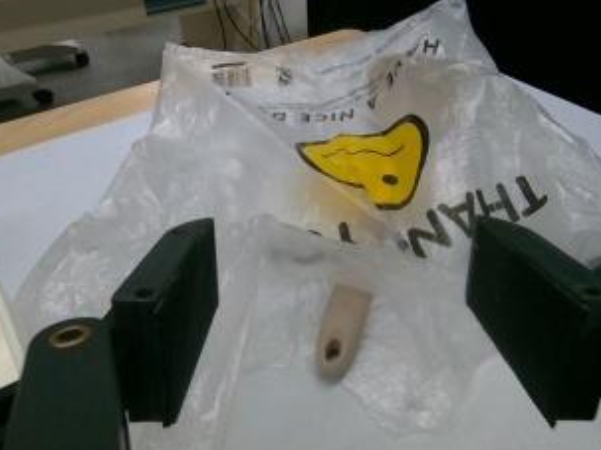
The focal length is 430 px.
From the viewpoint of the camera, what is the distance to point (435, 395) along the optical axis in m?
0.218

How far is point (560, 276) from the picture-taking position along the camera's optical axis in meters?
0.075

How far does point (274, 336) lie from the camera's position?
240mm

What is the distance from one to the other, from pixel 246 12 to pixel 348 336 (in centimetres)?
154.6

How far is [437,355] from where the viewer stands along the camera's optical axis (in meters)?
0.234

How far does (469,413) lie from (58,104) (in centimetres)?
177.7

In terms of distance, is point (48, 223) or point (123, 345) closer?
point (123, 345)

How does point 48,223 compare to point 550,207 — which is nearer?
point 550,207

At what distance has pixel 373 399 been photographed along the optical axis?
0.216 m

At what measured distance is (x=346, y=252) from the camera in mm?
275

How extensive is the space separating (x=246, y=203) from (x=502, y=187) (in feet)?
0.542

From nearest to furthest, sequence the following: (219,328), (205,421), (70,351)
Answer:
(70,351) < (205,421) < (219,328)

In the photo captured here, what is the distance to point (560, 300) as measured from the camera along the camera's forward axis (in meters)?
0.073

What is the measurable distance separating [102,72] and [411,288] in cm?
189.2

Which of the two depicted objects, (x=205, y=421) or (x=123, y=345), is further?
(x=205, y=421)

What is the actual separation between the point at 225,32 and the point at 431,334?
1.567 meters

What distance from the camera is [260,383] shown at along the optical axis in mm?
220

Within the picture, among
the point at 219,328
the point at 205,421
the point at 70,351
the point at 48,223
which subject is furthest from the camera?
the point at 48,223

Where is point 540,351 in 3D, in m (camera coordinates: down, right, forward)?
(0.023, 0.044, 0.079)

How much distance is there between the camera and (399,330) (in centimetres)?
24.5

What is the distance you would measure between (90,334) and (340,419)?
170 millimetres

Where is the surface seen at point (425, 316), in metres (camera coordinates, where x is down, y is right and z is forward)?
(0.053, 0.073, 0.252)

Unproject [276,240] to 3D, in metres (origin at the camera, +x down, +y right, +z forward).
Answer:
(0.010, -0.016, 0.280)
